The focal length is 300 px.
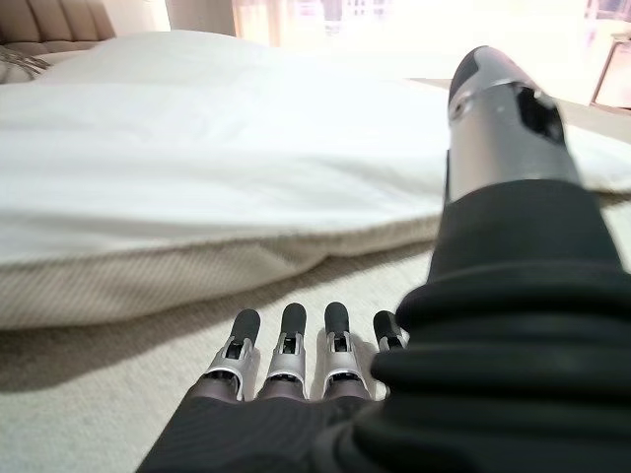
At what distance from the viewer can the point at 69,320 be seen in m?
0.140

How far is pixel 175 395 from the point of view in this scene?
4.89 inches

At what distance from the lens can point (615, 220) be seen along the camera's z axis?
21.5 cm
